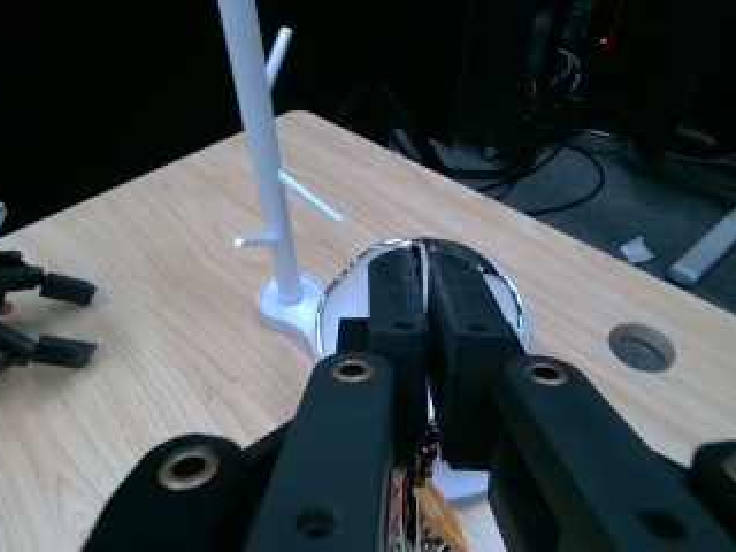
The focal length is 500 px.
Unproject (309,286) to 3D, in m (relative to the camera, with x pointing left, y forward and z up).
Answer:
(0.051, 0.443, -0.009)

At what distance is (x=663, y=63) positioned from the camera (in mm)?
1421

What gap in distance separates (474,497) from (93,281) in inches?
15.61

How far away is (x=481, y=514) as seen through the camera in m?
0.306

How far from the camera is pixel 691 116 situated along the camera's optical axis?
6.055ft

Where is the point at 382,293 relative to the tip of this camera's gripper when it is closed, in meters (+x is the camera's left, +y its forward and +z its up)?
(0.008, -0.020, 0.005)

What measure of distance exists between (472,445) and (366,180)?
20.44 inches

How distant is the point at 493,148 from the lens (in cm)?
171.8

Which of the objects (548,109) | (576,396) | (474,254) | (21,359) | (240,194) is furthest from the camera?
(548,109)

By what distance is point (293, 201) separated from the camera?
0.561 meters

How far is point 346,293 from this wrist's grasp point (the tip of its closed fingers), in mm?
227

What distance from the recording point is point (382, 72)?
155.7cm

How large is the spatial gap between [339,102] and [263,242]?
4.395 ft

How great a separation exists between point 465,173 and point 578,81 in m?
0.572

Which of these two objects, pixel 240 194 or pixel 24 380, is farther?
pixel 240 194

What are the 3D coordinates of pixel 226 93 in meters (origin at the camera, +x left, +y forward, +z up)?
(0.351, 1.246, 0.455)

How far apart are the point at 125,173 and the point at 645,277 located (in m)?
1.081

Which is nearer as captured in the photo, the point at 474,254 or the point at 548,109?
the point at 474,254

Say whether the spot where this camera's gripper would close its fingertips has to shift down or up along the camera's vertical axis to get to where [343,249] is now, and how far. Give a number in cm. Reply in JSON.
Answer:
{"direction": "up", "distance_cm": 3.5}

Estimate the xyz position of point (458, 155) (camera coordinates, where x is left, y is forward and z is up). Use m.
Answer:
(-0.328, 1.790, 0.434)

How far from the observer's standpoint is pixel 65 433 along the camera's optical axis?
365 mm

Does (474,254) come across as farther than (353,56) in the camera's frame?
No

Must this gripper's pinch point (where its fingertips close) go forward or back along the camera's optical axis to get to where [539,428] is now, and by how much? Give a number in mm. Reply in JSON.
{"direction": "back", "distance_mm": 50}

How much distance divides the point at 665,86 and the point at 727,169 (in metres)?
0.476

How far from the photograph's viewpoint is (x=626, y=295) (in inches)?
16.96

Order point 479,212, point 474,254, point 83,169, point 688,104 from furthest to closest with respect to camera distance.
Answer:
point 688,104
point 83,169
point 479,212
point 474,254

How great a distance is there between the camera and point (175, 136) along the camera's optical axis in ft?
3.882
